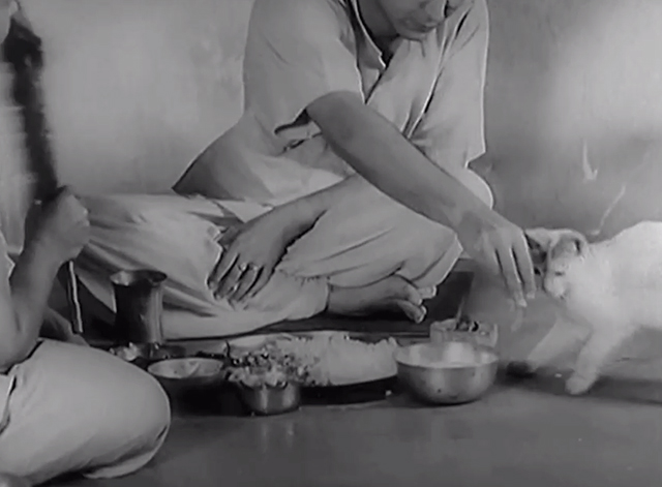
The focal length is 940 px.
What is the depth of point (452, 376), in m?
1.876
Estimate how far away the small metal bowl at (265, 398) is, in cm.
187.4
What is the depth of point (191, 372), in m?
1.901
